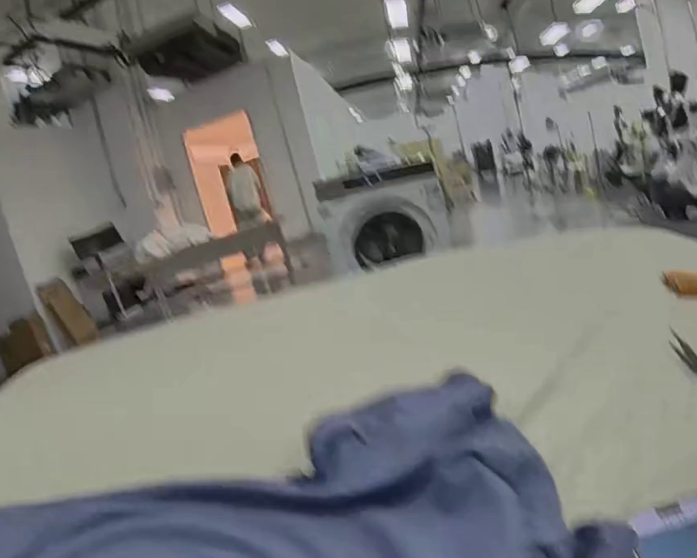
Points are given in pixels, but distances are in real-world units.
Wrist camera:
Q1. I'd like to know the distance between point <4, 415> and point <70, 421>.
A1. Looks like 40cm.

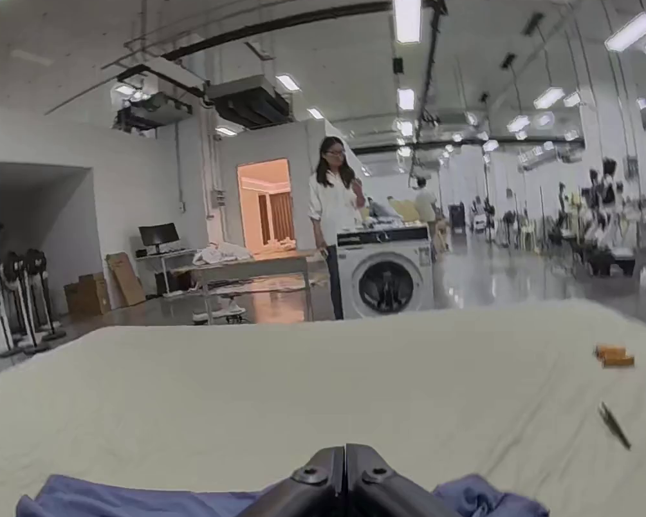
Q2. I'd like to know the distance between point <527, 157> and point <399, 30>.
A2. Looks like 508cm.

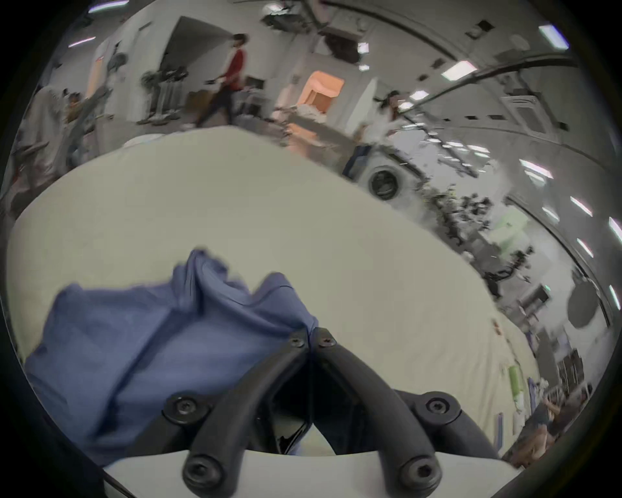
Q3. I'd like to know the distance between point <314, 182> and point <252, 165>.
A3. Looks like 24cm.

